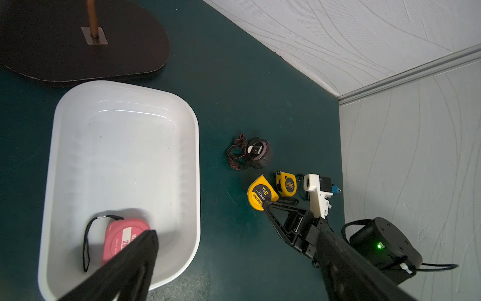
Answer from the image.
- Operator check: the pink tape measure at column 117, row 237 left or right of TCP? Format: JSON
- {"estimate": "left"}
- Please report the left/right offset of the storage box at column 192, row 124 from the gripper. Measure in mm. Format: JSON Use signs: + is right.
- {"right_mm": -76}
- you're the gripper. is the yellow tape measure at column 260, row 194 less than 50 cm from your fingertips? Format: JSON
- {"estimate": true}
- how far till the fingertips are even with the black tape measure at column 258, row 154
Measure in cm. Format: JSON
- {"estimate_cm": 24.6}
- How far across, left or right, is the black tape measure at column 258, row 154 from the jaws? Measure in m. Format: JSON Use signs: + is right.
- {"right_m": 0.043}
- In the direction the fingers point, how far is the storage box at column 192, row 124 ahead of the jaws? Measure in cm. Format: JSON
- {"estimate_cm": 20.2}
